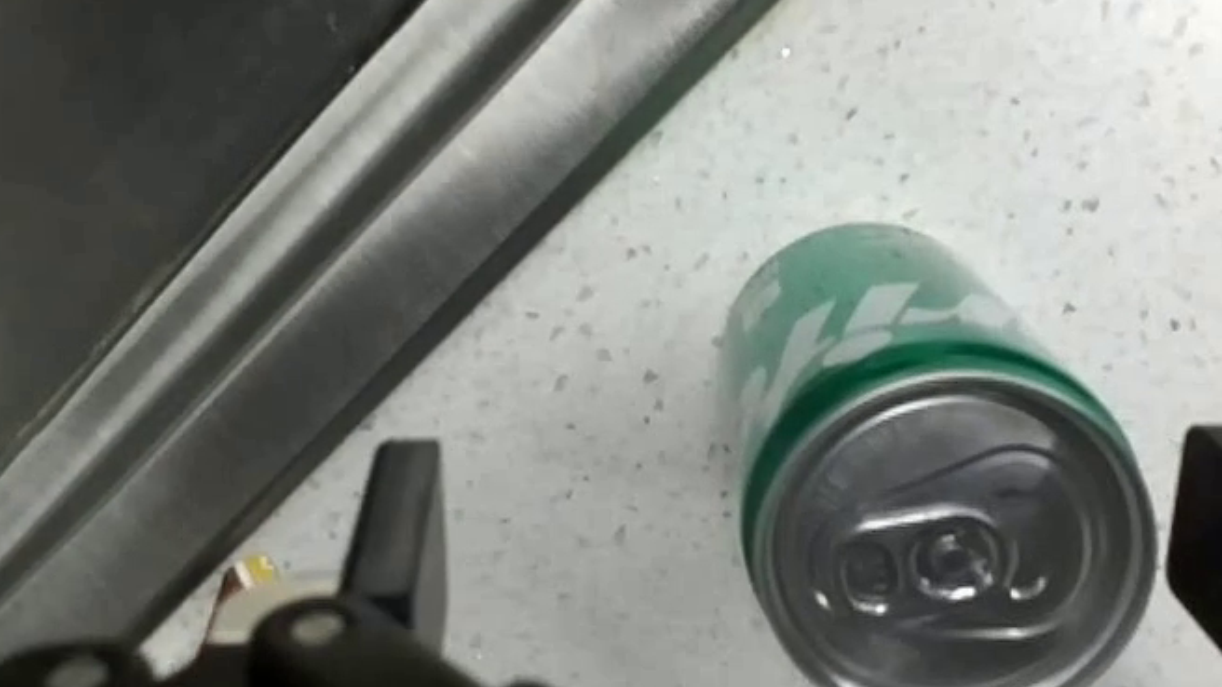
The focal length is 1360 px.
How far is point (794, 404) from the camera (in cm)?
19.3
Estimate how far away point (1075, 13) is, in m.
0.264
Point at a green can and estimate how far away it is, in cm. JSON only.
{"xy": [941, 488], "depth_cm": 18.4}
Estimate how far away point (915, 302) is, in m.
0.208
